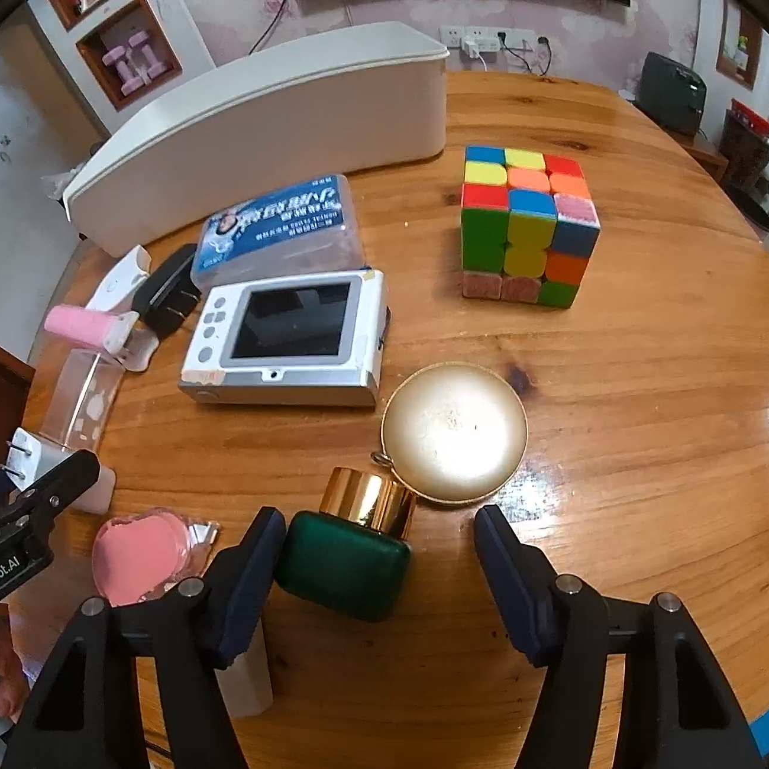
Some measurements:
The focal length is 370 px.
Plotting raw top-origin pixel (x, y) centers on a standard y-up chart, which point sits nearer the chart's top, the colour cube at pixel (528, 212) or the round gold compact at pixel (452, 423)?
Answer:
the round gold compact
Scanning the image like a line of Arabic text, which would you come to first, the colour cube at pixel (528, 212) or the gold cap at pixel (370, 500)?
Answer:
the colour cube
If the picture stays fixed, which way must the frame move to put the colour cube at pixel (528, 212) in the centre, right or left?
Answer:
right
